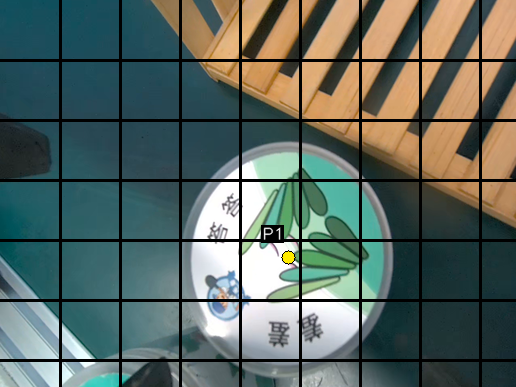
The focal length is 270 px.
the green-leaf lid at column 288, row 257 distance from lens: 106 mm
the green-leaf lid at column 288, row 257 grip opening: 83 mm
